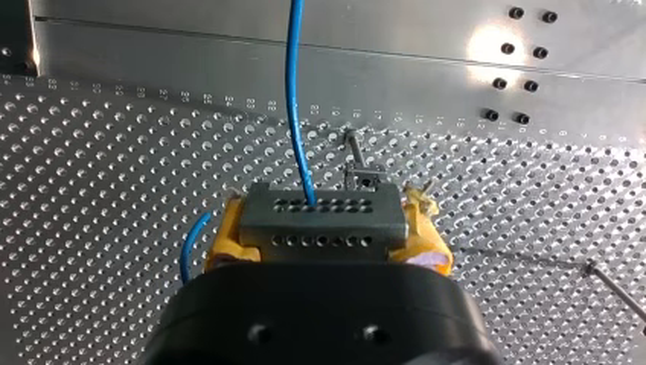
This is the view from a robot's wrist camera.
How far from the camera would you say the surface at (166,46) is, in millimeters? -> 407 millimeters
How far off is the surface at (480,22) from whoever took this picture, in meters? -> 0.403 meters
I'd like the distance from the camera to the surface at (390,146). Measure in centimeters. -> 44.5 centimeters
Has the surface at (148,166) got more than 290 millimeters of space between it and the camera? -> yep
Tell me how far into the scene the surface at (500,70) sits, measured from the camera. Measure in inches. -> 16.5 inches
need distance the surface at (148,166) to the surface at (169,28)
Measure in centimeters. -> 13.4 centimeters
